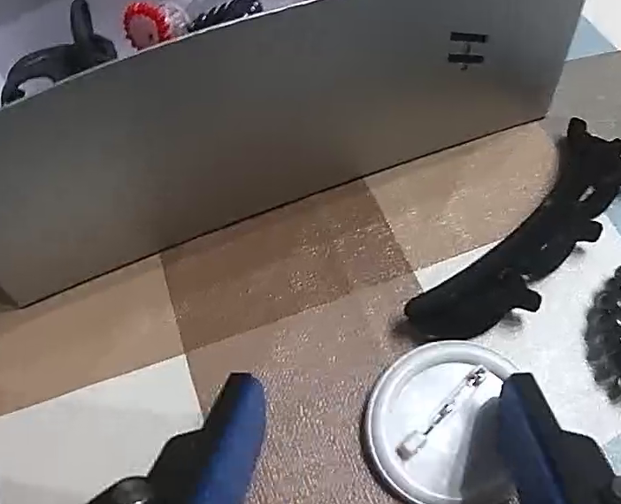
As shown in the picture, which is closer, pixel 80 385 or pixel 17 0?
pixel 80 385

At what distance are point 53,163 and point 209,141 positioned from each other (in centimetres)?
3.7

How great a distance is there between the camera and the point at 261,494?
11.5cm

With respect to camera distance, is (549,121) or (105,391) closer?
(105,391)

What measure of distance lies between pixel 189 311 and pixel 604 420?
10.9 centimetres

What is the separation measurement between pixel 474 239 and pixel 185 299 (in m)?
0.080

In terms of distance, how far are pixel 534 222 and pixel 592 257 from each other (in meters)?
0.024

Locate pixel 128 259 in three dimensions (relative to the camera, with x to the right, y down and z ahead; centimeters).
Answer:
(-5.1, 0.2, 14.7)

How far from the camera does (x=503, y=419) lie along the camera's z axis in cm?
10.7

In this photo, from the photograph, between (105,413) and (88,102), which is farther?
(105,413)

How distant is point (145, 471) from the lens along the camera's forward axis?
0.119m

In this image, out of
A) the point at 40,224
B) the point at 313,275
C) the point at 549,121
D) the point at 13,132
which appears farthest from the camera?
the point at 549,121

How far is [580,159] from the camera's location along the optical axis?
0.480 ft

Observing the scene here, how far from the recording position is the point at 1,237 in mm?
120

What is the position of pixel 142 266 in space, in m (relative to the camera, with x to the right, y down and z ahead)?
(-0.048, 0.004, 0.149)

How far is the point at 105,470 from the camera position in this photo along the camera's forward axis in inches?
4.70

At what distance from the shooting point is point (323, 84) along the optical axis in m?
0.124

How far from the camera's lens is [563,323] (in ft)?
0.427

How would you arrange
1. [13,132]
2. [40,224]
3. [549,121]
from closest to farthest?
[13,132]
[40,224]
[549,121]

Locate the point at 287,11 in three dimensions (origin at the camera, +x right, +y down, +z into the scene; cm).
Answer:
(-0.6, -4.9, 10.4)

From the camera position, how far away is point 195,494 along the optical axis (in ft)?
0.263

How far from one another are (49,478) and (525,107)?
17.5cm

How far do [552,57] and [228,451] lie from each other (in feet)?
0.452
